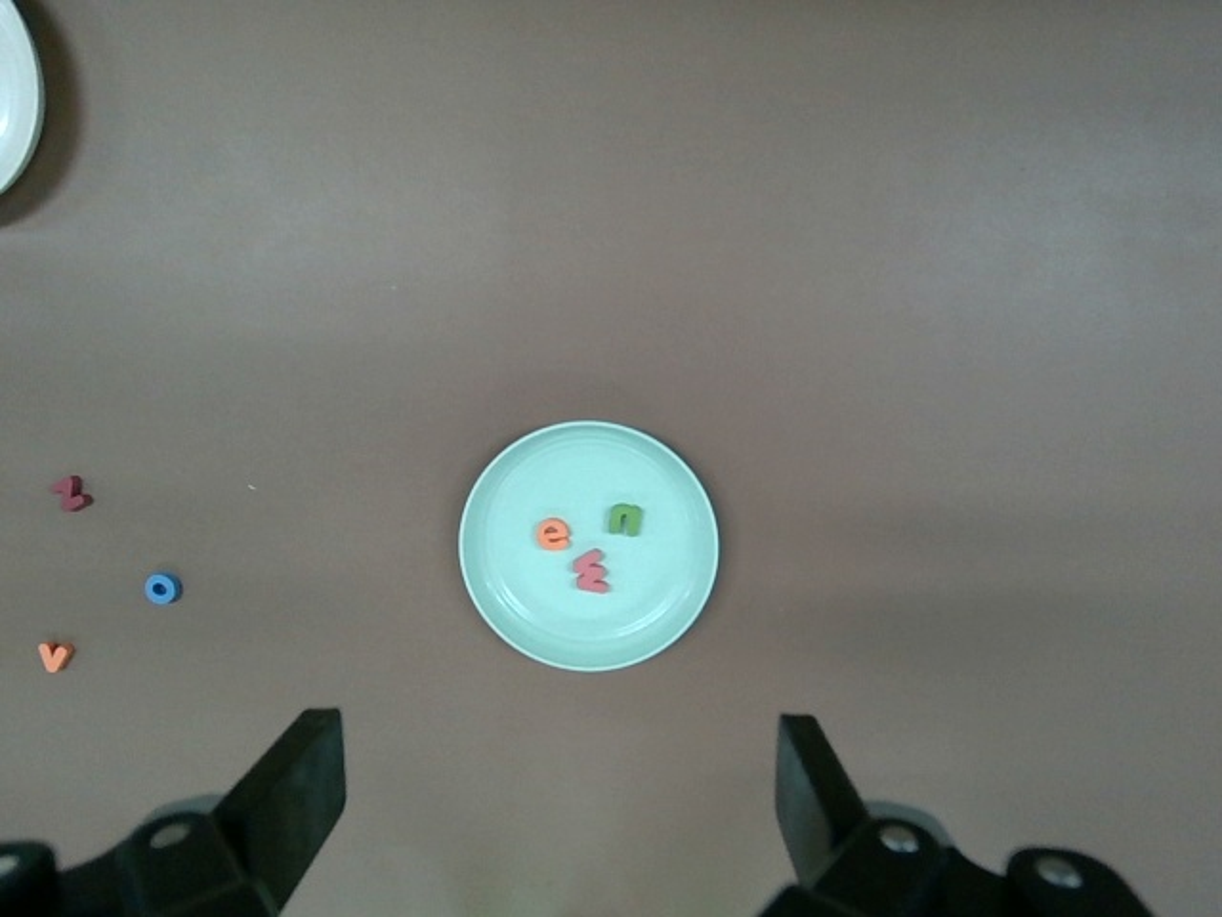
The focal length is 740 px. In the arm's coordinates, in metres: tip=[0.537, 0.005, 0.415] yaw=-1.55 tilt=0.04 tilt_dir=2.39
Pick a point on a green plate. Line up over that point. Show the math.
Green plate: pixel (501, 575)
Where the gripper would land: (612, 460)
Gap right in the image ≈ -0.090 m
Gap up in the image ≈ -0.091 m
Image right, in the arm's axes = (cos(yaw), sin(yaw)) = (cos(-1.55), sin(-1.55)) = (0.021, -1.000)
Image up, in the arm's axes = (-sin(yaw), cos(yaw)) = (1.000, 0.021)
Move = gap right × image right + gap up × image up = -0.090 × (0.021, -1.000) + (-0.091) × (1.000, 0.021) = (-0.093, 0.088) m
Goal = tip + move = (0.537, 0.005) + (-0.093, 0.088) = (0.444, 0.093) m
Length of the move = √((-0.093)² + 0.088²) = 0.128 m
Lined up before the move (within 0.02 m)? 0.128 ≥ 0.02, so no
